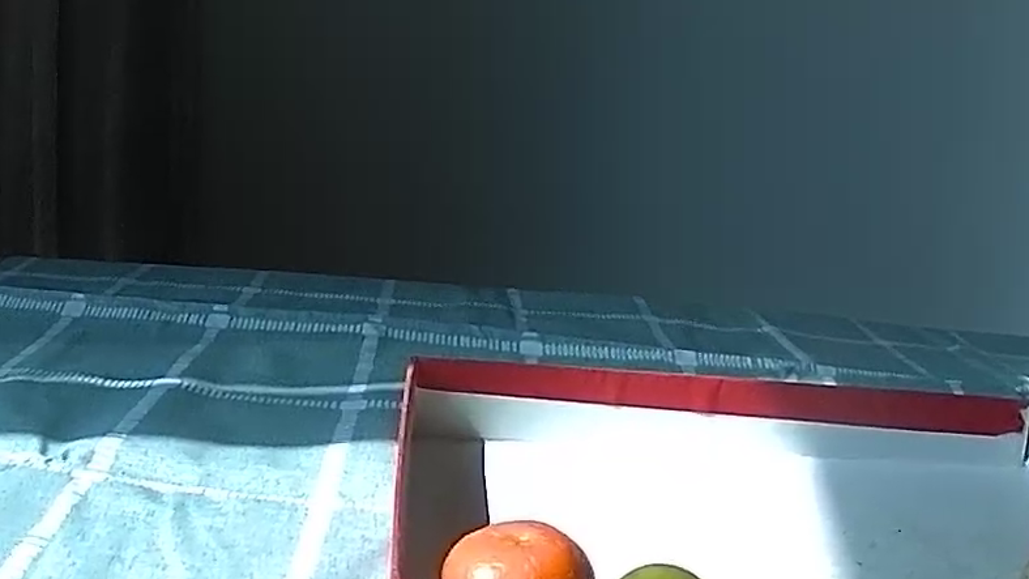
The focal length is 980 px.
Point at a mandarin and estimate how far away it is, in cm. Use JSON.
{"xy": [519, 566], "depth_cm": 25.8}
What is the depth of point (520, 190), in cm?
126.8
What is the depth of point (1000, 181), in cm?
106.8
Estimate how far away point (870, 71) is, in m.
1.096
